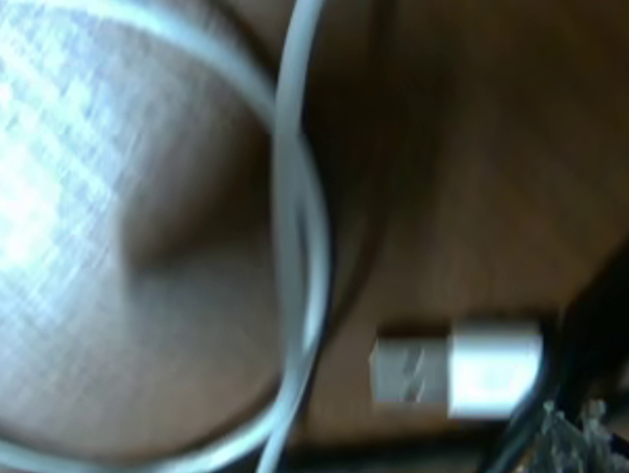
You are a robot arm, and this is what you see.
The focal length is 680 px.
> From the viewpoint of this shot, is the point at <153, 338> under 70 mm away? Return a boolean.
false
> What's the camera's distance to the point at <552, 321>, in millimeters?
121 mm
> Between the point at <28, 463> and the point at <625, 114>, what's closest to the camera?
the point at <625, 114>
